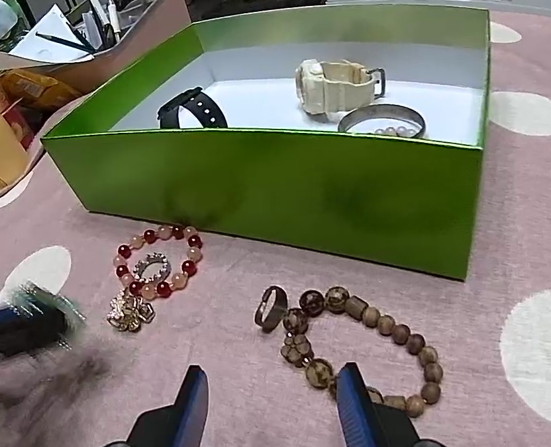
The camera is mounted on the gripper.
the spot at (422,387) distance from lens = 14.6 centimeters.
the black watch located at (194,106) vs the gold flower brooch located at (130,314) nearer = The gold flower brooch.
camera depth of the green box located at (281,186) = 18.6 centimeters.
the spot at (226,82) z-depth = 40.8 centimeters.
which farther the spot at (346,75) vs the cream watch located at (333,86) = The spot at (346,75).
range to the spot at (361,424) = 8.7 centimeters.
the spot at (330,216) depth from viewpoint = 18.5 centimeters.
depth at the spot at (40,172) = 39.0 centimeters.
